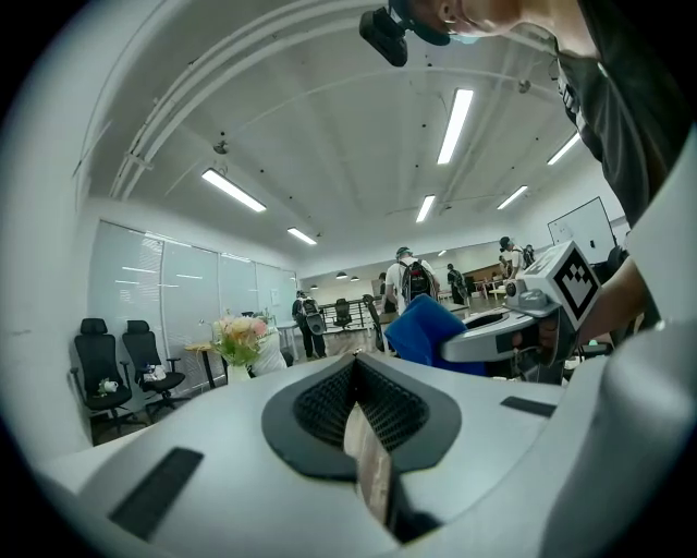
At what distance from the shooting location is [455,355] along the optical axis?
0.147 m

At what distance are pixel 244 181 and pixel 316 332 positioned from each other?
3.231 m

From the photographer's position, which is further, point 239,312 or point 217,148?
point 239,312

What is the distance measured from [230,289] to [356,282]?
3.905 metres

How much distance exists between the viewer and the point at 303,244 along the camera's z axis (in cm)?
574.9

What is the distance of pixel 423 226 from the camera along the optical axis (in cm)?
511.1

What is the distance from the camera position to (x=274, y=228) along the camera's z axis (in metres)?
4.492

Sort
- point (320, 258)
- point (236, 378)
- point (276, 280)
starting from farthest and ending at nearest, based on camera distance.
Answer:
point (320, 258)
point (276, 280)
point (236, 378)

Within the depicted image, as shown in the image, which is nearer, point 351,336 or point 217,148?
point 217,148

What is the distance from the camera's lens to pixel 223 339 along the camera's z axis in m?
0.365

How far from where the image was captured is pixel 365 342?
375.4cm

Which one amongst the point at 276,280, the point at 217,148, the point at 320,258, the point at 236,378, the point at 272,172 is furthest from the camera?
the point at 320,258

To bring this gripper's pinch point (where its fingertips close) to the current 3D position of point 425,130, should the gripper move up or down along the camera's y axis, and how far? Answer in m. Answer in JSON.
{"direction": "up", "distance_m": 2.568}

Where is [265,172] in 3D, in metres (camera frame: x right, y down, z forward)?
(-1.652, -2.030, 2.679)

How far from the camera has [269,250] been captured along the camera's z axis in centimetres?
438.5

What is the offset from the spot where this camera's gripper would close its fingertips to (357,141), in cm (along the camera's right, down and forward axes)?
(11.9, -241.1, 226.7)

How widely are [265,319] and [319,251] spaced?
550.0 cm

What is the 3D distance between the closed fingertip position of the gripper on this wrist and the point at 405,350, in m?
0.102

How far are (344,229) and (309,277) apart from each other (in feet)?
6.816

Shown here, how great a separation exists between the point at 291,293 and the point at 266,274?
3.994ft

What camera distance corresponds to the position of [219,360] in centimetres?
224.3

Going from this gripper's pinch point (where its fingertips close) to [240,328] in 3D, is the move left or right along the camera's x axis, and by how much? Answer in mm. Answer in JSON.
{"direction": "left", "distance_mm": 300}

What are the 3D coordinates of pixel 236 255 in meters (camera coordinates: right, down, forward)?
(-2.495, -0.477, 3.196)

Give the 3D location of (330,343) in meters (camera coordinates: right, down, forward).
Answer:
(-0.515, 1.730, 4.083)

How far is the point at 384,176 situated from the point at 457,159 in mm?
1628

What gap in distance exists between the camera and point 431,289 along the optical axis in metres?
1.313
